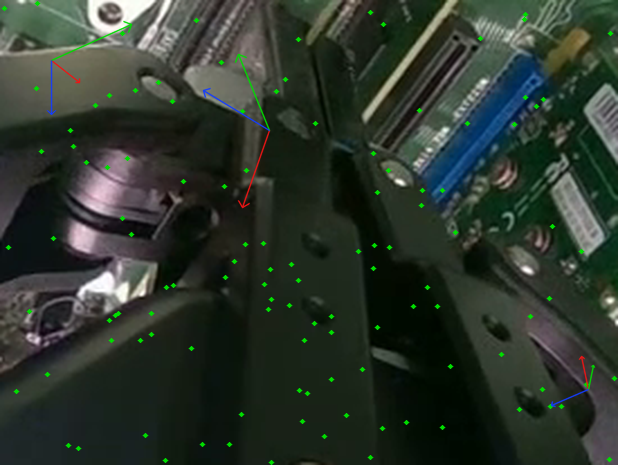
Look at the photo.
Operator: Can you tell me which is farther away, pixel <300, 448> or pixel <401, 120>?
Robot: Pixel <401, 120>
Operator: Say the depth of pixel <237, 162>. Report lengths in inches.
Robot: About 4.6 in
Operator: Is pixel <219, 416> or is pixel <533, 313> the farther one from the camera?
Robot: Pixel <533, 313>
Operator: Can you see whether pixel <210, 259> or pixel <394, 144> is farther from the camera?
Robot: Pixel <394, 144>
